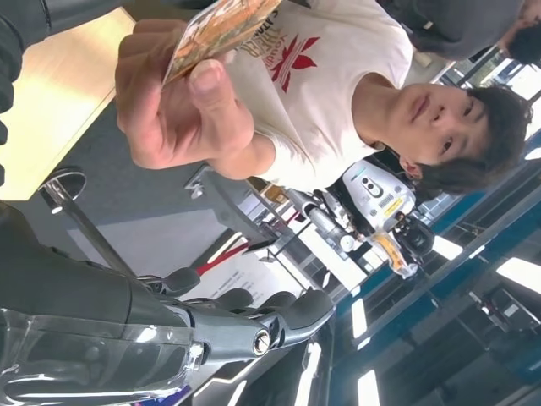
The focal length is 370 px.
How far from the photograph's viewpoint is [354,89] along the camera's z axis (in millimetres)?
817

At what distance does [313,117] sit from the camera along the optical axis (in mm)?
823

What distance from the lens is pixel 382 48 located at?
83.6 centimetres

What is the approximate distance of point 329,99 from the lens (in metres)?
0.818
